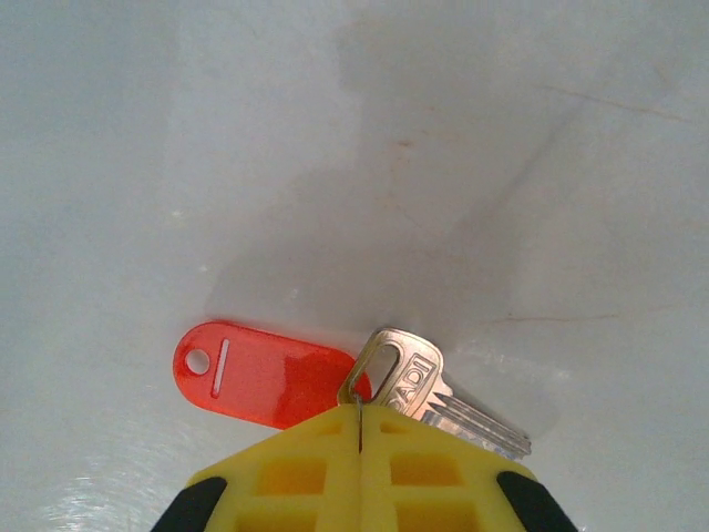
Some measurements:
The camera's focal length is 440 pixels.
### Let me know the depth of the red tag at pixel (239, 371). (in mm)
107

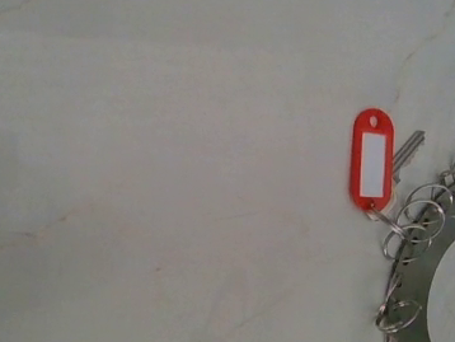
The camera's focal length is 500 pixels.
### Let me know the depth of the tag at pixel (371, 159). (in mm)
233

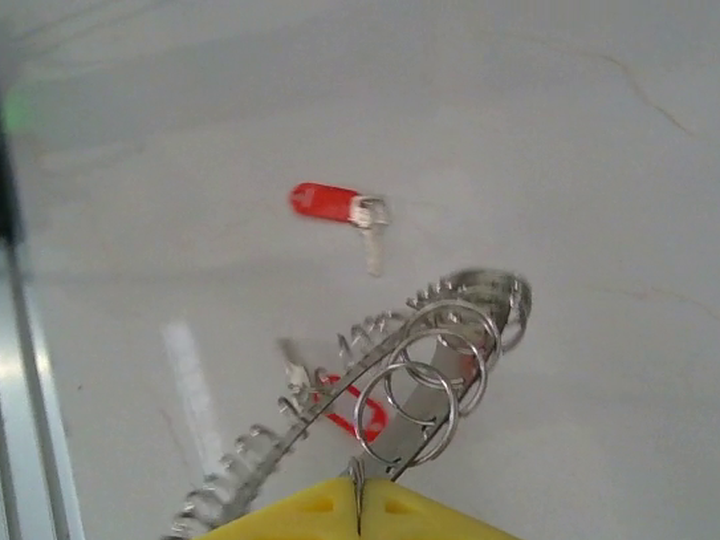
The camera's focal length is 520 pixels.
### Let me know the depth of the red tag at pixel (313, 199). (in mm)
329

